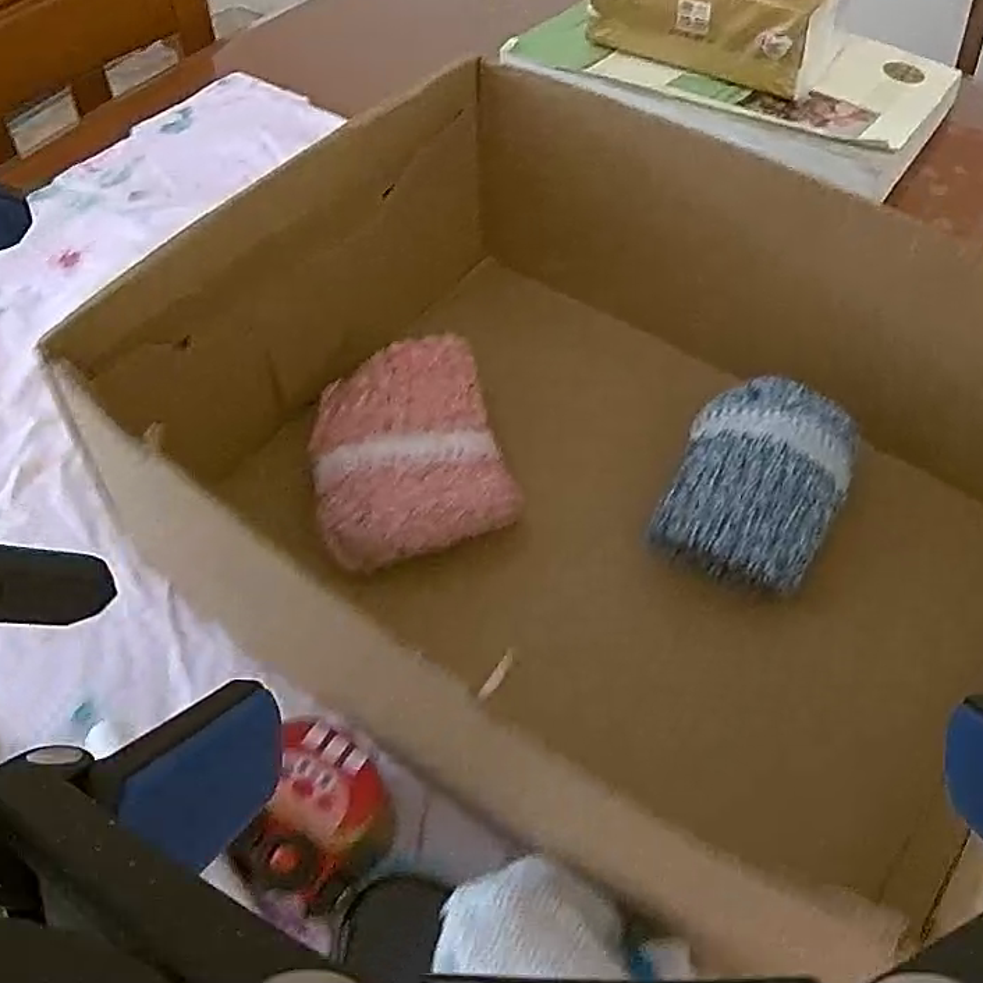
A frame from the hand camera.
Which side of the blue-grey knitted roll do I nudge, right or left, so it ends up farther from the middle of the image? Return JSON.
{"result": "left"}

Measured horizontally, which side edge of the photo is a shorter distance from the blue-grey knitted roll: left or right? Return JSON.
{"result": "right"}

